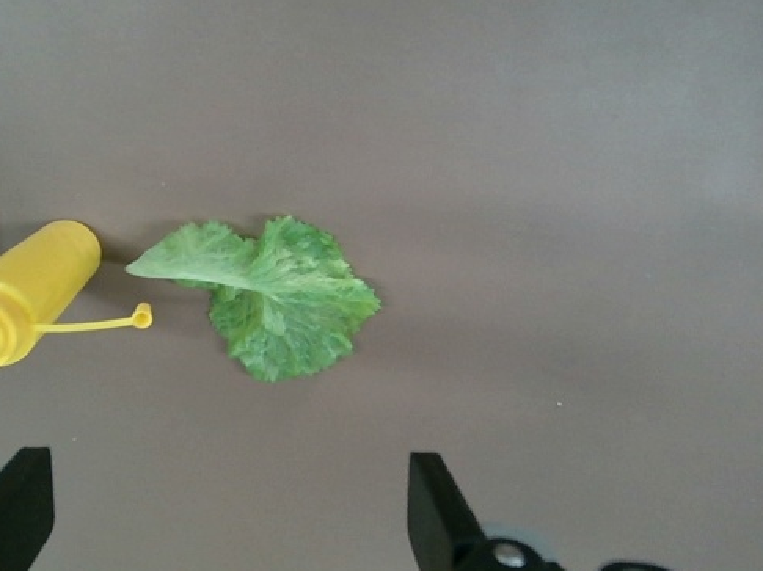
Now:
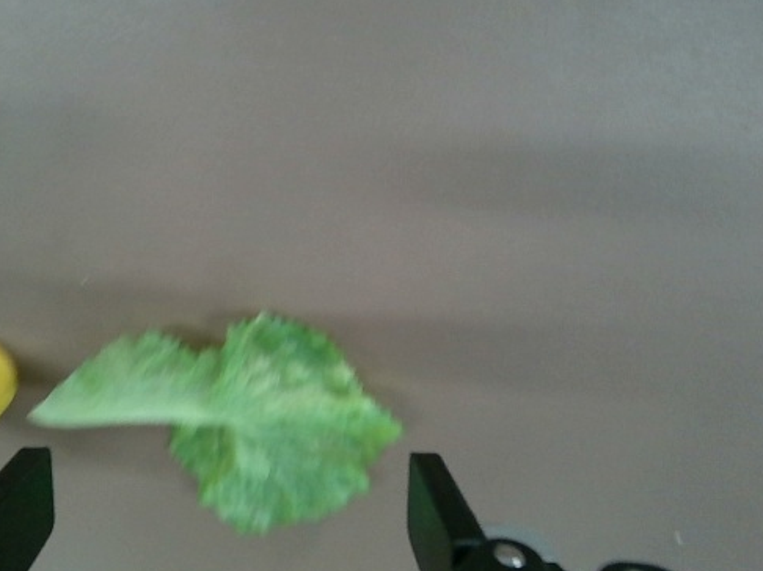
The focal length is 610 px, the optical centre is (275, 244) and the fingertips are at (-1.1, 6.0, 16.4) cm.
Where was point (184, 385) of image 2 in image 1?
[232, 260]
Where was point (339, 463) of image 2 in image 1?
[333, 330]
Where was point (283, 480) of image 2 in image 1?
[291, 341]
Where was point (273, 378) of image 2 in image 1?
[293, 264]
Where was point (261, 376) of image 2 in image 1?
[284, 261]
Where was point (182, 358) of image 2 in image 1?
[233, 241]
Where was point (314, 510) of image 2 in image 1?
[311, 366]
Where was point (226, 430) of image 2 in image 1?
[257, 296]
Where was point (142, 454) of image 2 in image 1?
[188, 319]
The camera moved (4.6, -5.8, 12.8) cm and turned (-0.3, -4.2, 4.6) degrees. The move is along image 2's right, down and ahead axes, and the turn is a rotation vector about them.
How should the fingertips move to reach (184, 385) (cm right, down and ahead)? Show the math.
Match in image 1: (232, 260)
Lens distortion: small
Corrected for the turn = (232, 260) rotated by (0.3, 4.2, -4.6) degrees = (278, 258)
Shift in y = 258 - 385 = -127 px
Pixels from centre = 258 - 244 = 14 px
Depth = (focal length × move down - pixels from centre × move ahead) / shift = (610 × (-5.8) - 14 × 12.8) / (-127) = (-3538 - 179.2) / (-127) = -3717.2 / (-127) = 29.3 cm
Right of the camera = (x - centre x) × depth / focal length = (184 - 275) × 29.3 / 610 = -4.4 cm
Down from the camera = (y - centre y) × depth / focal length = (385 - 244) × 29.3 / 610 = 6.8 cm
From the fingertips = (right, down, depth) - fingertips = (-4.4, 6.8, 29.3) - (-1.1, 6.0, 16.4) = (-3.3, 0.8, 12.9) cm
Between the fingers? no
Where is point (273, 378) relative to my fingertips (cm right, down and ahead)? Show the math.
Match in image 1: (293, 264)
Lens distortion: small
Corrected for the turn = (293, 264) rotated by (0.3, 4.2, -4.6) degrees = (339, 258)
Shift in y = 258 - 378 = -120 px
Pixels from centre = 258 - 244 = 14 px
Depth = (focal length × move down - pixels from centre × move ahead) / shift = (610 × (-5.8) - 14 × 12.8) / (-120) = (-3538 - 179.2) / (-120) = -3717.2 / (-120) = 31.0 cm
Right of the camera = (x - centre x) × depth / focal length = (273 - 275) × 31.0 / 610 = -0.1 cm
Down from the camera = (y - centre y) × depth / focal length = (378 - 244) × 31.0 / 610 = 6.8 cm
From the fingertips = (right, down, depth) - fingertips = (-0.1, 6.8, 31.0) - (-1.1, 6.0, 16.4) = (1.0, 0.8, 14.6) cm
Between the fingers? no
